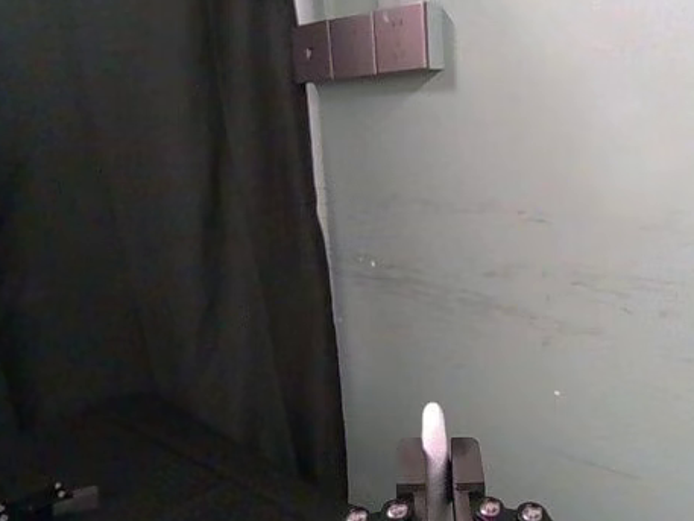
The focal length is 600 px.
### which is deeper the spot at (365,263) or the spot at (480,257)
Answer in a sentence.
In this photo, of the spot at (365,263) and the spot at (480,257), the more distant one is the spot at (365,263).

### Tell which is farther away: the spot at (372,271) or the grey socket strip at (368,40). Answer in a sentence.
Of the spot at (372,271) and the grey socket strip at (368,40), the more distant from the viewpoint is the spot at (372,271).

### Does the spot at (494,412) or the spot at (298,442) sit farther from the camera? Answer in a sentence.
Between the spot at (494,412) and the spot at (298,442), the one lying at greater depth is the spot at (298,442).

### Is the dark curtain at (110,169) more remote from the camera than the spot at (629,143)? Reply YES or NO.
YES

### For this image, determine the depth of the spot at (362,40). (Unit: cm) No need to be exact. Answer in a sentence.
The camera sees the spot at (362,40) at a depth of 84 centimeters.

